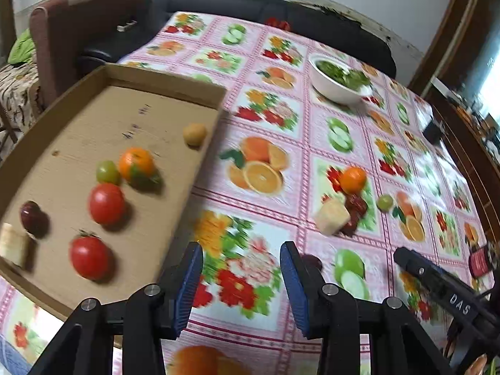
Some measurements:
Prompt: Measure how far the green grape at (108, 171) and the pink cloth at (298, 184) are from each other. Answer in mm. Just the number.
Response: 203

Prompt: Looking at the small yellow fruit, how wide is it? Answer in mm. Just the number.
Response: 27

